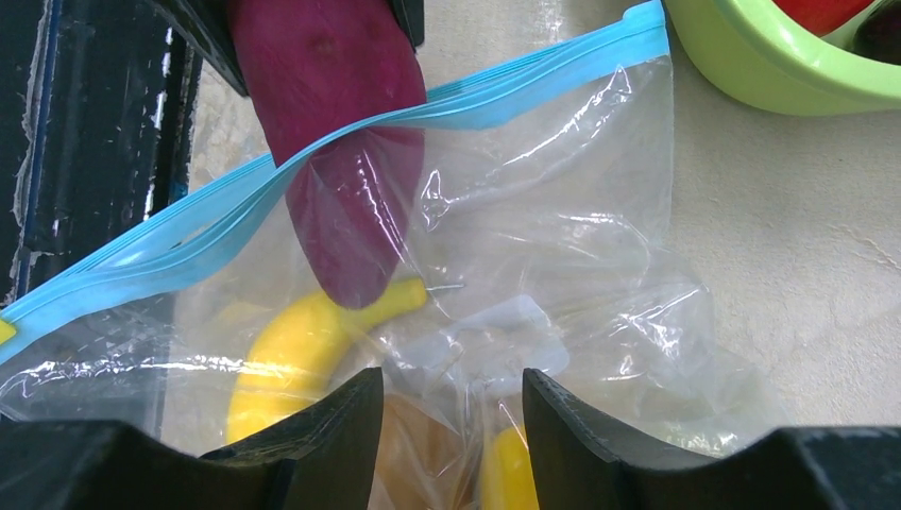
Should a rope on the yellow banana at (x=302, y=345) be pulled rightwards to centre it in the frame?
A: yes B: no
A
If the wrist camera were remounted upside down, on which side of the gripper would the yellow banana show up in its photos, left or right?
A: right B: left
A
